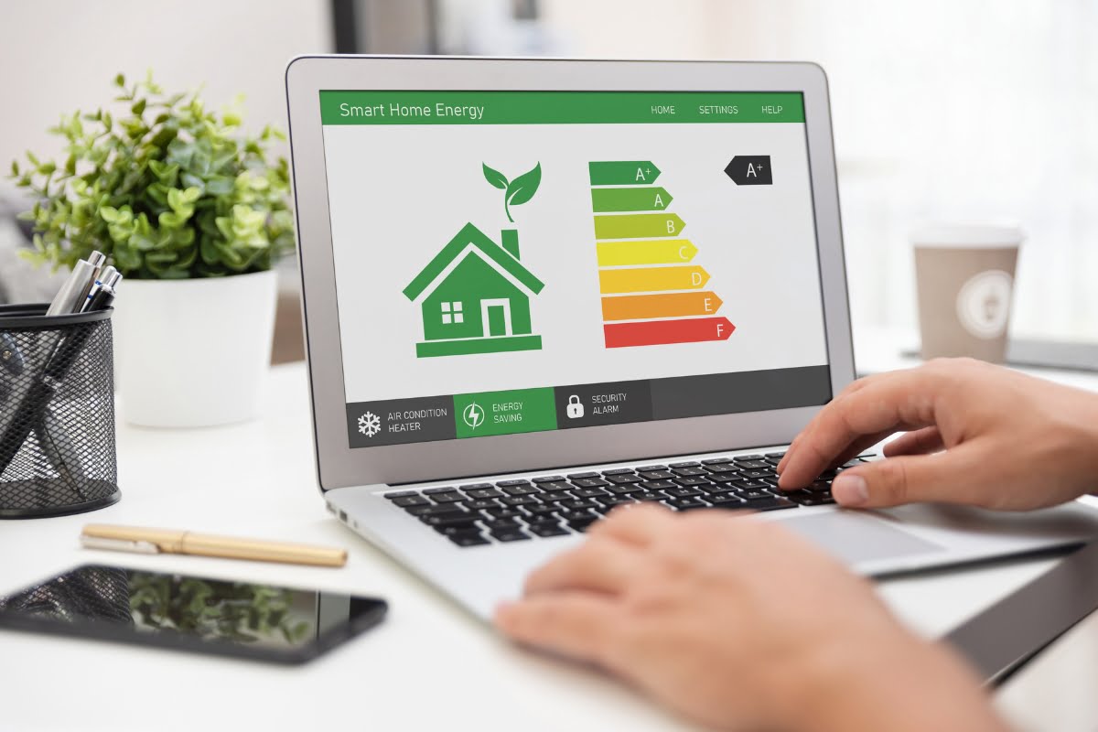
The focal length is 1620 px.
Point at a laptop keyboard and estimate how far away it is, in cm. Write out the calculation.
Location: (602, 495)
Edges: (394, 505), (872, 456)
Apparent size = √((872 - 394)² + (505 - 456)²) = 481 px
Physical size ≈ 25.9 cm
Distance = focal length × physical size / apparent size = 1620 × 25.9 / 481 = 87.2 cm
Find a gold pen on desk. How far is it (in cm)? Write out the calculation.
Location: (205, 545)
Edges: (80, 534), (346, 559)
Apparent size = √((346 - 80)² + (559 - 534)²) = 267 px
Physical size ≈ 13.6 cm
Distance = focal length × physical size / apparent size = 1620 × 13.6 / 267 = 82.5 cm
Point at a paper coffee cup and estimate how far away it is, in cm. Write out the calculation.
Location: (965, 287)
Edges: (962, 355), (968, 224)
Apparent size = √((968 - 962)² + (355 - 224)²) = 131 px
Physical size ≈ 10.2 cm
Distance = focal length × physical size / apparent size = 1620 × 10.2 / 131 = 126.1 cm
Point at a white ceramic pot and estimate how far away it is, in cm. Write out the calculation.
Location: (193, 348)
Edges: (121, 392), (276, 296)
Apparent size = √((276 - 121)² + (392 - 296)²) = 182 px
Physical size ≈ 12.6 cm
Distance = focal length × physical size / apparent size = 1620 × 12.6 / 182 = 112.2 cm
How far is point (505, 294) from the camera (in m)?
0.960
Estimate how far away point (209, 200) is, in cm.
109.7
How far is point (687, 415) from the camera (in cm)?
98.3
